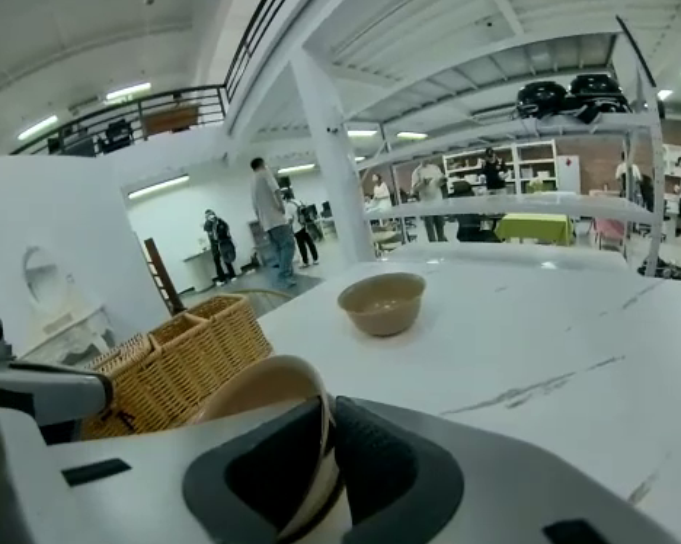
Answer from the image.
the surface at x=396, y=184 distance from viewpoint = 2.16 meters
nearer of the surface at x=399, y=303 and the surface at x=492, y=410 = The surface at x=492, y=410
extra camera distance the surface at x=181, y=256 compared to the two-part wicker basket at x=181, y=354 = 3.68 meters
